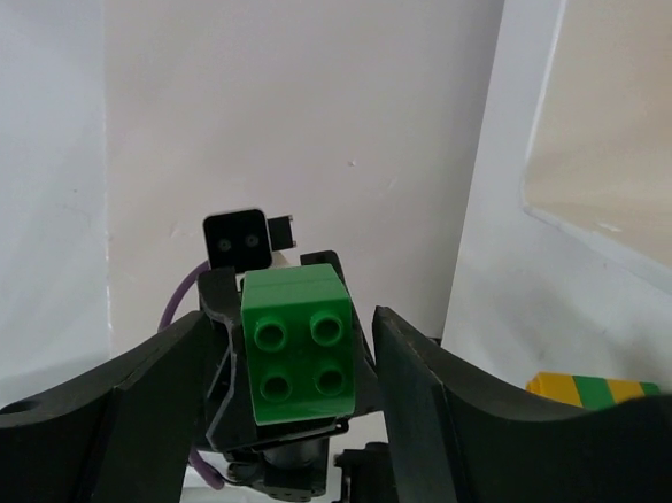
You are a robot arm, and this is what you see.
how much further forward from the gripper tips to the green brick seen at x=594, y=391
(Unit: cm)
2.2 cm from the fingertips.

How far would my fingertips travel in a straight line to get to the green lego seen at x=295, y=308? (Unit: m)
My estimate: 0.018 m.

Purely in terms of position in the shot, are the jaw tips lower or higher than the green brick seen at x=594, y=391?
The jaw tips are higher in the shot.

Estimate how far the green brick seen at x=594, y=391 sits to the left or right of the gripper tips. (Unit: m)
0.165 m right.

